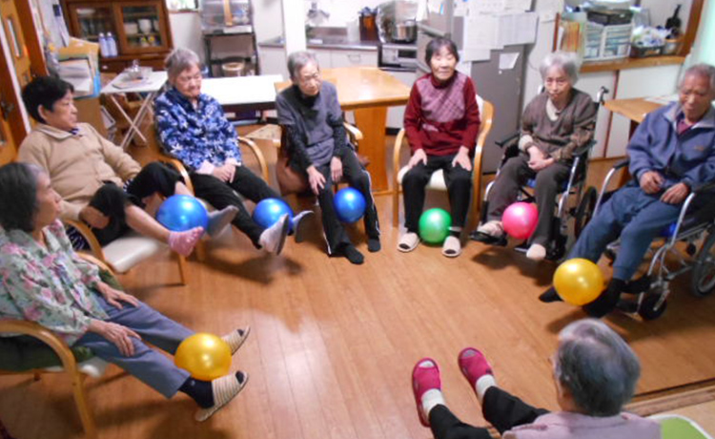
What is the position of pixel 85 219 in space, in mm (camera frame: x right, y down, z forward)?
(-1183, 2, 2479)

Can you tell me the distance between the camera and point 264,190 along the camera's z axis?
10.6 ft

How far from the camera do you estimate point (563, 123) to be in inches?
120

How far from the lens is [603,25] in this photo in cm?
407

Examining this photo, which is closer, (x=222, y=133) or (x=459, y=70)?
(x=222, y=133)

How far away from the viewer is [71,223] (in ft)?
7.92

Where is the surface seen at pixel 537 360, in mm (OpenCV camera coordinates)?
(771, 603, 2445)

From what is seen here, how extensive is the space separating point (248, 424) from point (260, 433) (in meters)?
0.07

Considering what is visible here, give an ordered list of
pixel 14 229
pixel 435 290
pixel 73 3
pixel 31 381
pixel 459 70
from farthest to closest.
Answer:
1. pixel 73 3
2. pixel 459 70
3. pixel 435 290
4. pixel 31 381
5. pixel 14 229

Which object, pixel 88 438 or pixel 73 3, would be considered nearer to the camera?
pixel 88 438

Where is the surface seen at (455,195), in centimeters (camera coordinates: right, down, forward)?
(55, -14, 323)

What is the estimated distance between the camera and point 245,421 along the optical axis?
2.17 metres

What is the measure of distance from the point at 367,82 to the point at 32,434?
9.77 feet

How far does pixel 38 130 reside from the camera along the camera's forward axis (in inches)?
99.6

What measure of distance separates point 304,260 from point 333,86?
107 centimetres

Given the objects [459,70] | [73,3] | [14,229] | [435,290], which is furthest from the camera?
[73,3]

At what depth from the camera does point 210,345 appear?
2090 mm

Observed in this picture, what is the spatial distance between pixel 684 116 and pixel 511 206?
2.94 feet

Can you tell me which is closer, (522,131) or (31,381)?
(31,381)

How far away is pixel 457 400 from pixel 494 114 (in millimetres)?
2490

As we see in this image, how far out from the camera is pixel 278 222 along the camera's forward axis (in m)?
2.84

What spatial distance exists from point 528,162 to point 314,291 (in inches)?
53.1

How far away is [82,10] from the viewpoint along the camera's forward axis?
5488 mm
